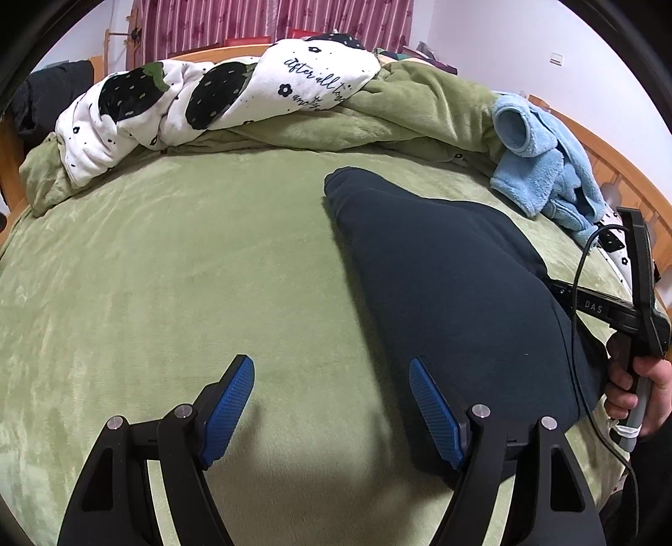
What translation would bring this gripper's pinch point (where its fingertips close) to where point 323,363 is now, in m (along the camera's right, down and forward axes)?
(-0.006, 0.018, 0.055)

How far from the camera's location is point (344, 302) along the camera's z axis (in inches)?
8.85

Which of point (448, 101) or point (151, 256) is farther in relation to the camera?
point (448, 101)

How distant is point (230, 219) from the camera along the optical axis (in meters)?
0.286

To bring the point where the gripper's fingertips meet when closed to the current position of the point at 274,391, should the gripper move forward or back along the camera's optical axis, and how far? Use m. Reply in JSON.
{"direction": "forward", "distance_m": 0.037}

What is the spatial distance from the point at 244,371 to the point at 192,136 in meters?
0.516

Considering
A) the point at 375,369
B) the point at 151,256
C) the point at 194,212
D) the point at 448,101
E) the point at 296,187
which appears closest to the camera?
the point at 375,369

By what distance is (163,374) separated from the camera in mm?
160

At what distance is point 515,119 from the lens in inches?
13.04

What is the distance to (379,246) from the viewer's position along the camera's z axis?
0.694 ft

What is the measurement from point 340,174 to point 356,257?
12.7 centimetres

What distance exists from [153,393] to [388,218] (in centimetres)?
24.5

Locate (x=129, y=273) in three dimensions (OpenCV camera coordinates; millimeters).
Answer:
(-218, -21, 215)

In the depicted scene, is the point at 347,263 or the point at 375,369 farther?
the point at 347,263

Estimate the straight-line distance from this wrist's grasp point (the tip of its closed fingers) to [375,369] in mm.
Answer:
70

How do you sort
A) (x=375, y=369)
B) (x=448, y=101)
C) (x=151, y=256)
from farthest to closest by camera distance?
(x=448, y=101), (x=151, y=256), (x=375, y=369)

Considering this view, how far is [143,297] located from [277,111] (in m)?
0.395

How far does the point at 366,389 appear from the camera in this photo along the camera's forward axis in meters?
0.176

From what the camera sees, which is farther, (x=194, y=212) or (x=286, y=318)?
(x=194, y=212)

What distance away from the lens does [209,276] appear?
8.91 inches

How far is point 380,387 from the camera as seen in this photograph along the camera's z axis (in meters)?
0.178

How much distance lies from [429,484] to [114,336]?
11.05 inches

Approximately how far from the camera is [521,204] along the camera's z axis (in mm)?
411

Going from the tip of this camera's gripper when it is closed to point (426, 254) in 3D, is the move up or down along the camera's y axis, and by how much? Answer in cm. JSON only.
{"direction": "up", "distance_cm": 6.4}

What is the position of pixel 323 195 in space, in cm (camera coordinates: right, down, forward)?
(-1.2, -13.4, 34.1)

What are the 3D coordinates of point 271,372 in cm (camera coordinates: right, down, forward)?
(-4.4, 5.8, 17.6)

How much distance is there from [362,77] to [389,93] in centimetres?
6.8
